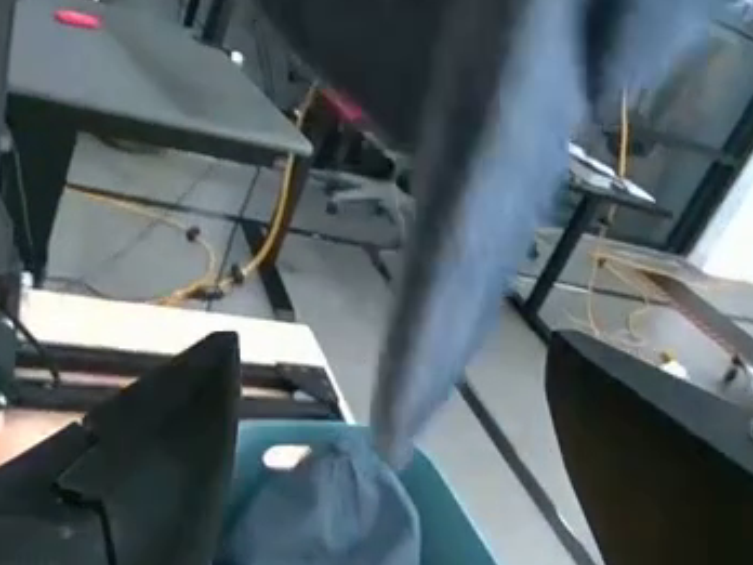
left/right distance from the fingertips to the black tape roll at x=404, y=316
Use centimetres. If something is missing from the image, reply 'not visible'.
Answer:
not visible
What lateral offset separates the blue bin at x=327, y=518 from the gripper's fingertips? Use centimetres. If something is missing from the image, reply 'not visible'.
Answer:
left: 2.0 centimeters
